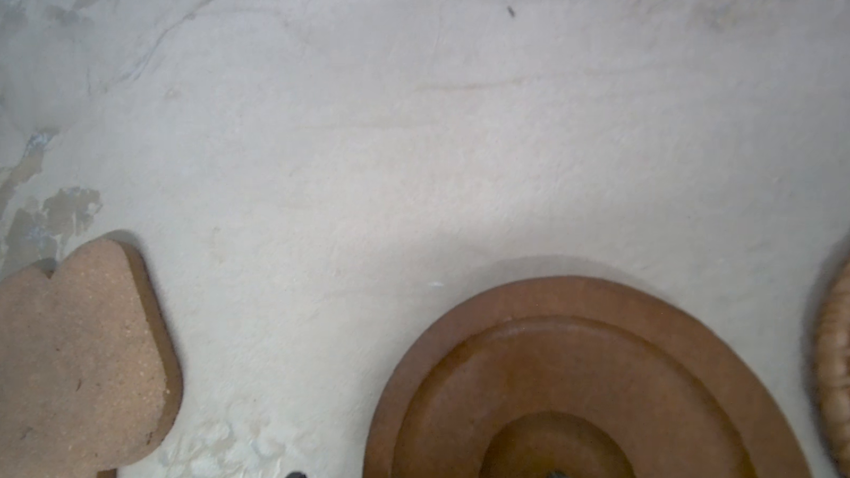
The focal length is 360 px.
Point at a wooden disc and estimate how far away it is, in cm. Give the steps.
Pixel: (567, 374)
Endpoints: (367, 445), (798, 447)
Size in pixels = √((798 − 367)² + (447 − 445)²) = 431 px
Real size ≈ 10.7 cm
Depth = focal length × real size ÷ size in pixels = 360 × 10.7 ÷ 431 = 8.9 cm
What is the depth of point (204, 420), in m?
0.133
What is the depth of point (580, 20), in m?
0.124
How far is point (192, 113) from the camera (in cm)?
16.2
